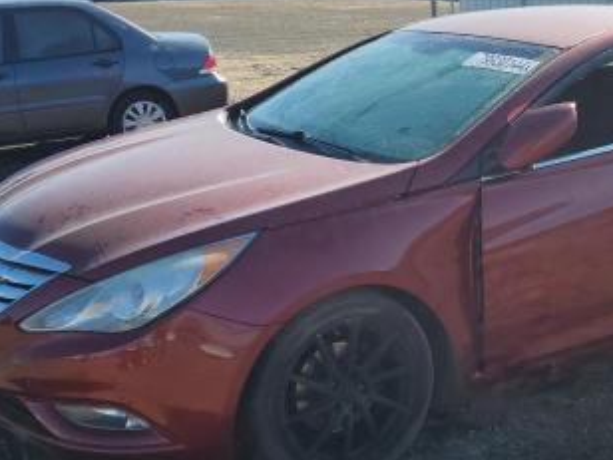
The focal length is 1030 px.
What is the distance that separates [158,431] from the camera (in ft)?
10.9

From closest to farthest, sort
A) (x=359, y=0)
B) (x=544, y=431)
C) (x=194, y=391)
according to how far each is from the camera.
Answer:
1. (x=194, y=391)
2. (x=544, y=431)
3. (x=359, y=0)

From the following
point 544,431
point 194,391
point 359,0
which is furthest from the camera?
point 359,0

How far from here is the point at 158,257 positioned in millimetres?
3324

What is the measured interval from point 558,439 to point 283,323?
1237mm

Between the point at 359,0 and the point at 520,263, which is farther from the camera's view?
the point at 359,0

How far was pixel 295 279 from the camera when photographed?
10.9 feet

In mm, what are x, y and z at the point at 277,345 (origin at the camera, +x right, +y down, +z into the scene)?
(-92, 376, 3351)

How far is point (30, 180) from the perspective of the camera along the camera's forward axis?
4316 millimetres

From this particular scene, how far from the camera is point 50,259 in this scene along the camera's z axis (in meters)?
3.48

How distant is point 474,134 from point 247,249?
100cm

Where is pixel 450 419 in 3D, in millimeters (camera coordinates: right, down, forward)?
(571, 750, 4014)

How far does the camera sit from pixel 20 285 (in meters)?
3.50

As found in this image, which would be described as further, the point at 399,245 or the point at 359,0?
the point at 359,0

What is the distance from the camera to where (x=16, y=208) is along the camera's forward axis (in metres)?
3.97

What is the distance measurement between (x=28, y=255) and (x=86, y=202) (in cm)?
34

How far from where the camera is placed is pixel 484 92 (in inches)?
157

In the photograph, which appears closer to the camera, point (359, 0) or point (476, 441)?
point (476, 441)

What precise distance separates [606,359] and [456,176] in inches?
55.8

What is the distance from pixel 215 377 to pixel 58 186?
1201mm

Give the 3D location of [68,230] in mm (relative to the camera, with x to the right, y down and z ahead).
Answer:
(-803, 2, 3598)

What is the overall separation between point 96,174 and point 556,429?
205 cm

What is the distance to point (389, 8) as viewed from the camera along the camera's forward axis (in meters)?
40.9
